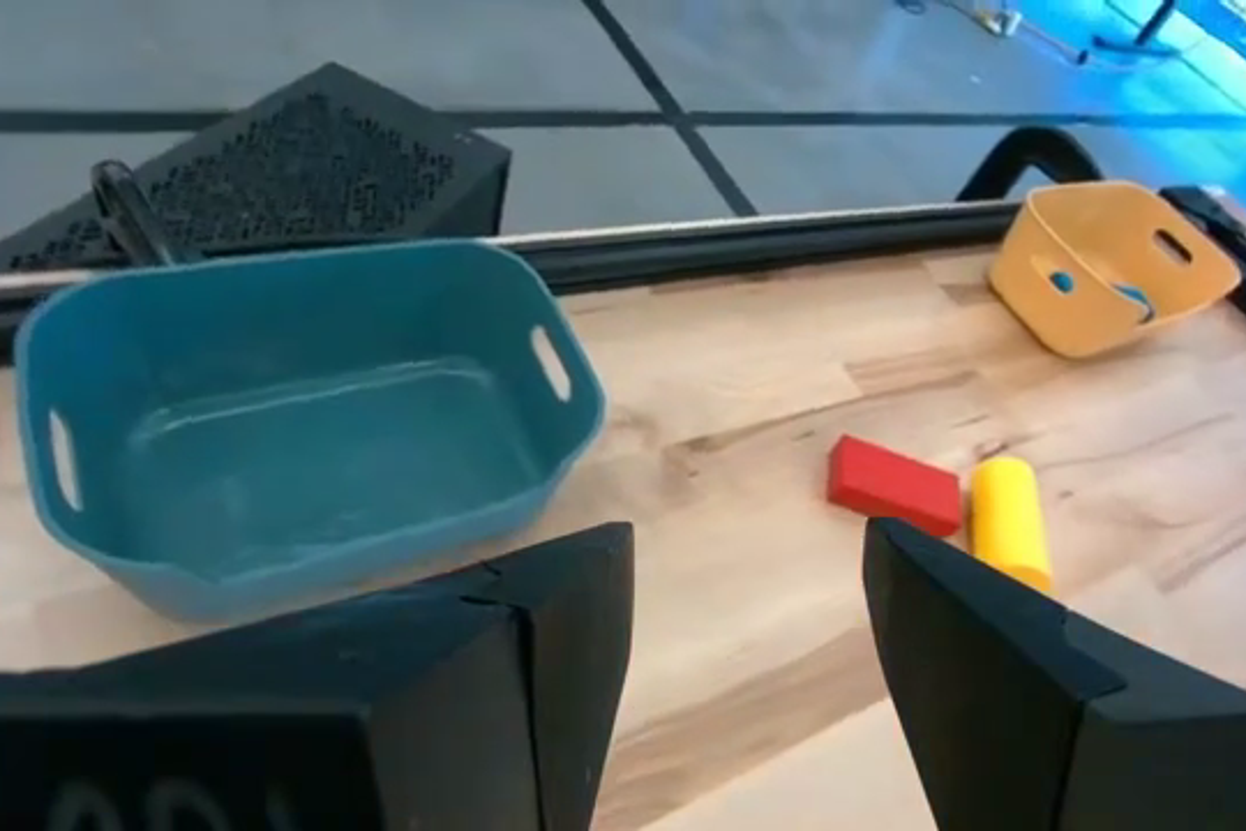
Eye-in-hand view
To find the teal bin at pixel column 310, row 416 in a copy of this photo flipped top-to-bottom, should you look on the right or left?
A. left B. right
-> A
If this photo were rotated 180 degrees, would the yellow cylinder at pixel column 1007, row 529 end up right of centre?
A. yes B. no
-> B
